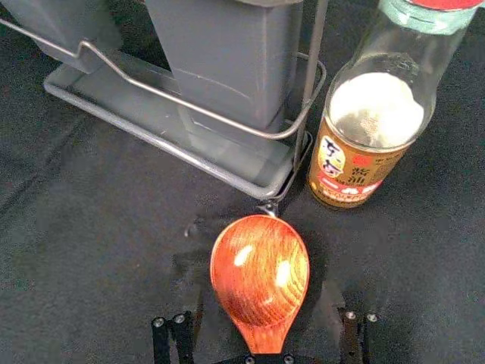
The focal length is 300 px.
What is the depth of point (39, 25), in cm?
19.9
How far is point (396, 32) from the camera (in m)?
0.100
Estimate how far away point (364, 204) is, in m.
0.216
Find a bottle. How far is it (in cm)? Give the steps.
Pixel: (381, 98)
Edges: (338, 73), (432, 114)
Span in pixels = √((432 − 338)² + (114 − 73)²) = 103 px
Physical span ≈ 4.4 cm
Depth = focal length × physical span ÷ span in pixels = 300 × 4.4 ÷ 103 = 12.8 cm
